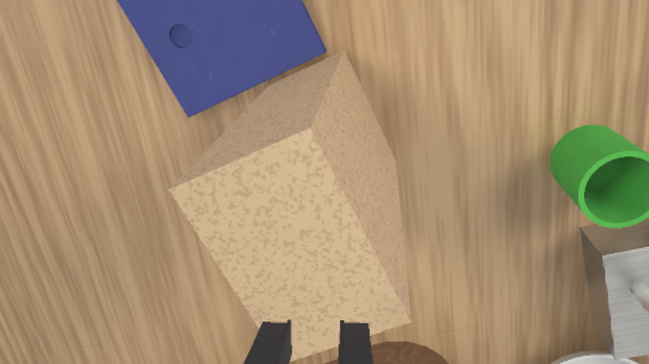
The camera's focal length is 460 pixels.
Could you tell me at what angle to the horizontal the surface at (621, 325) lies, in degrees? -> ~0 deg
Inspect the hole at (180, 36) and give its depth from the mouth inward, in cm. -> ~0.4 cm
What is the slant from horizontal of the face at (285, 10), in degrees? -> ~0 deg
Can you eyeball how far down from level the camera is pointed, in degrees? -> ~64 deg
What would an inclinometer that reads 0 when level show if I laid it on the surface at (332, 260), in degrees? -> ~0 deg
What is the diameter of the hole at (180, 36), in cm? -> ~1.5 cm
